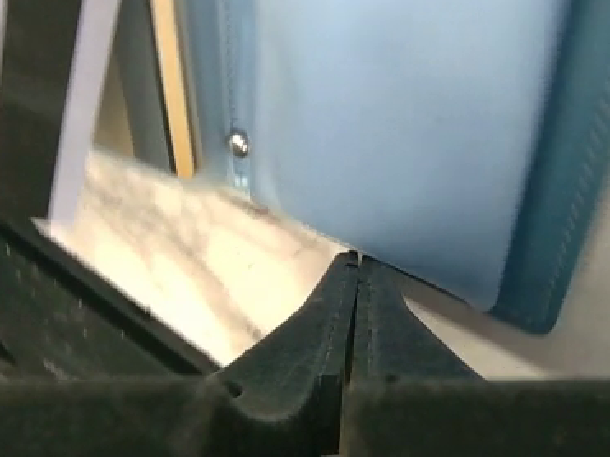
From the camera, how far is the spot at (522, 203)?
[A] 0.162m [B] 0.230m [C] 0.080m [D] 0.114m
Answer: D
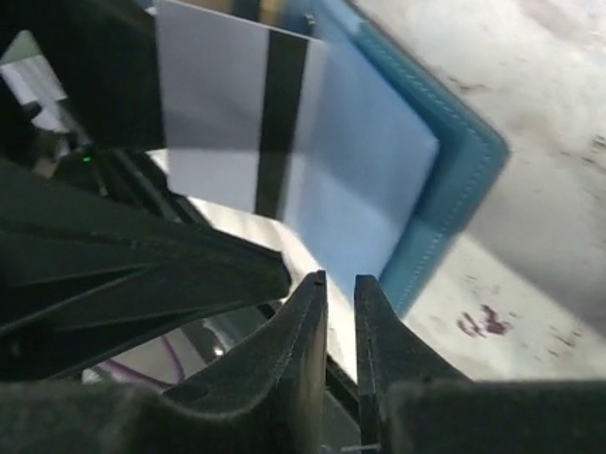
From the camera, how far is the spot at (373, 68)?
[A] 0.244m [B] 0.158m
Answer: B
